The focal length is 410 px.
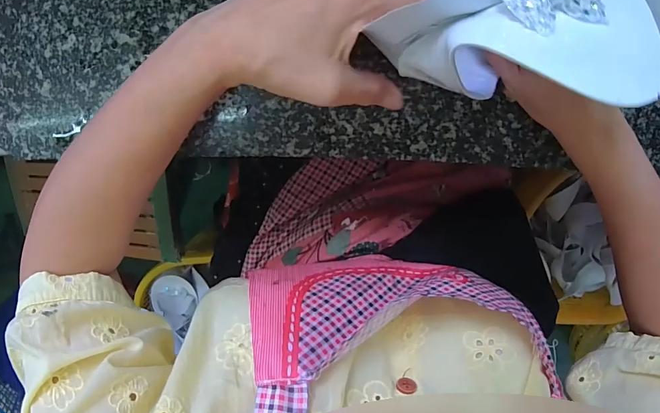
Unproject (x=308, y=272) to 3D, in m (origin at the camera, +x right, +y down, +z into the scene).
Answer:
(-0.015, 0.046, 0.280)

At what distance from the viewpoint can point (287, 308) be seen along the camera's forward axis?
0.241 meters

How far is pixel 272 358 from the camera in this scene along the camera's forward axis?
0.210m

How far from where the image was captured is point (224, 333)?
0.783 ft

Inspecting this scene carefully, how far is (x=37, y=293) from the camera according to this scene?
0.660 ft

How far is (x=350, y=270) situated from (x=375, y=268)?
19 mm

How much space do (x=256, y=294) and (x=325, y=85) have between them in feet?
0.450

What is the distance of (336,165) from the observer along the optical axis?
0.397m

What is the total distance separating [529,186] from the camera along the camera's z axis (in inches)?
29.76

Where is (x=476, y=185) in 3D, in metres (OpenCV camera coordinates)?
(0.156, -0.022, 0.419)

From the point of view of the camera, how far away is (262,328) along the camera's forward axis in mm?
227

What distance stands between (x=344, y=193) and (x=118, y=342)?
261mm

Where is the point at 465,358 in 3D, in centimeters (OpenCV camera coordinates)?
(8.2, 9.0, 22.4)

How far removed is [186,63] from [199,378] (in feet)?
0.553

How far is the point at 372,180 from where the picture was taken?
41.0 centimetres

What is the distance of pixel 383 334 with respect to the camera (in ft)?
0.842
